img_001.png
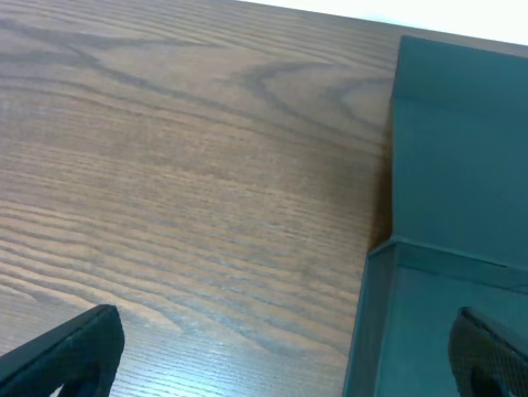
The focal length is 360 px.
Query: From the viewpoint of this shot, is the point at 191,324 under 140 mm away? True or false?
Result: false
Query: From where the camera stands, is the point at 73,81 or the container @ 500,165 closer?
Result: the container @ 500,165
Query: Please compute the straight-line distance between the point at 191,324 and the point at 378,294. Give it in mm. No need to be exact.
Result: 161 mm
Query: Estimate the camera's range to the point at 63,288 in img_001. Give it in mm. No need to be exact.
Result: 329 mm
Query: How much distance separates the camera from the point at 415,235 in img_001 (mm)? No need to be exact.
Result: 241 mm
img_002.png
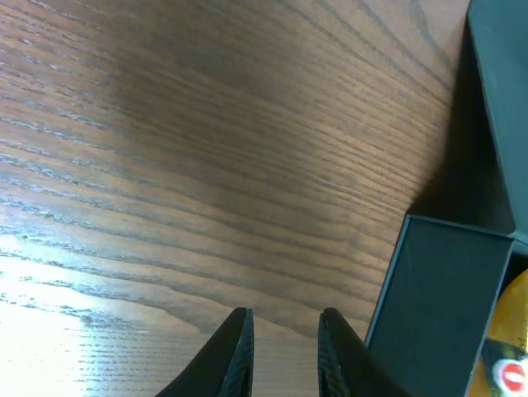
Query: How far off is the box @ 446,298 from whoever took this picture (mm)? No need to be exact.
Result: 225 mm
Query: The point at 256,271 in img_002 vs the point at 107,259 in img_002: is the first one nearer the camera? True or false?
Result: false
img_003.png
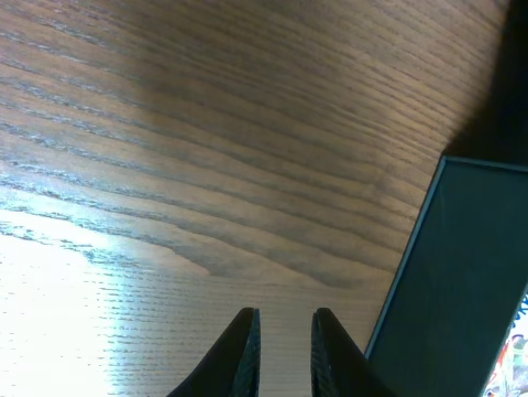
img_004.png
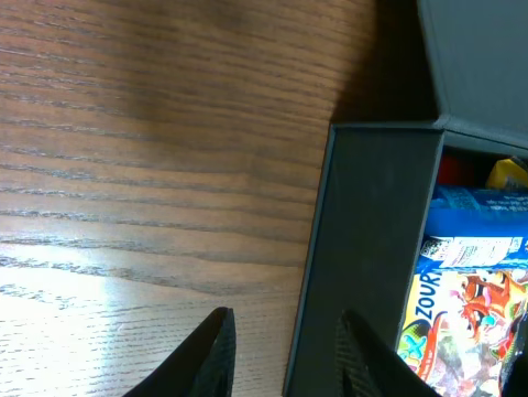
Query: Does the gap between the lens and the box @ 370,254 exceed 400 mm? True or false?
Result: false
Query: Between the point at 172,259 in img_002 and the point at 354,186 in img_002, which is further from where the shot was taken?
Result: the point at 354,186 in img_002
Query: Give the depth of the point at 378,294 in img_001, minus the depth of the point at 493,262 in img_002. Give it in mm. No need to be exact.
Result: 61 mm
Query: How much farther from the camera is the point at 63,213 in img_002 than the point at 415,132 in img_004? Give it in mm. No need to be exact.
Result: 28 mm
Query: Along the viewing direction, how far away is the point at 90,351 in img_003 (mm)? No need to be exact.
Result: 187 mm
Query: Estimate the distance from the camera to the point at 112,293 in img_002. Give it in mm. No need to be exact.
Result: 189 mm
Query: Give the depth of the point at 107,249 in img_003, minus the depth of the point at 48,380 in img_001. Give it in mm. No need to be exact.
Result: 108 mm
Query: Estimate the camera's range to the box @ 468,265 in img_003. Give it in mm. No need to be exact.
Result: 203 mm
